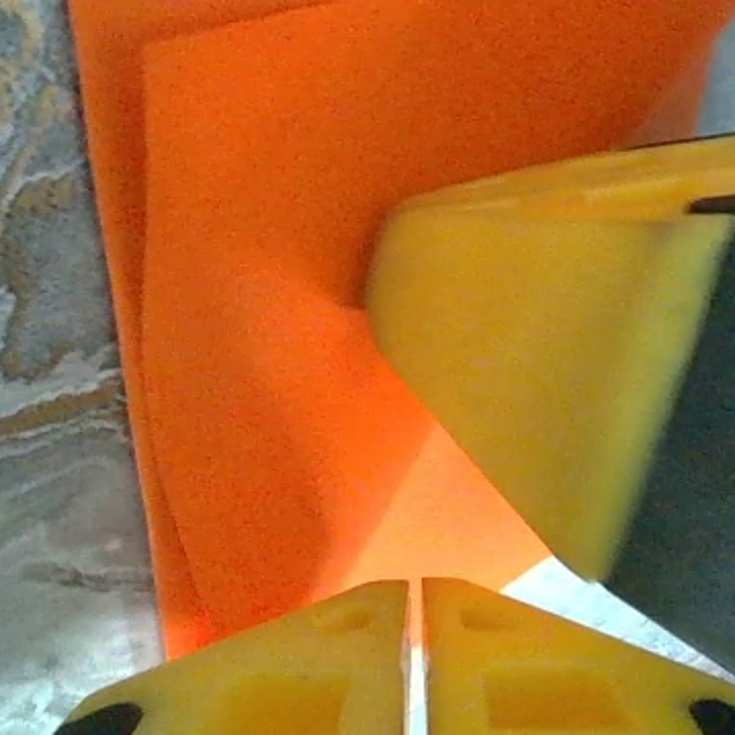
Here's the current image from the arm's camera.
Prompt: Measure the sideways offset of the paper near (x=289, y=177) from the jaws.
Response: 13 mm left.

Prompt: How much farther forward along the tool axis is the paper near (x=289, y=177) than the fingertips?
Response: Roughly 10 mm.

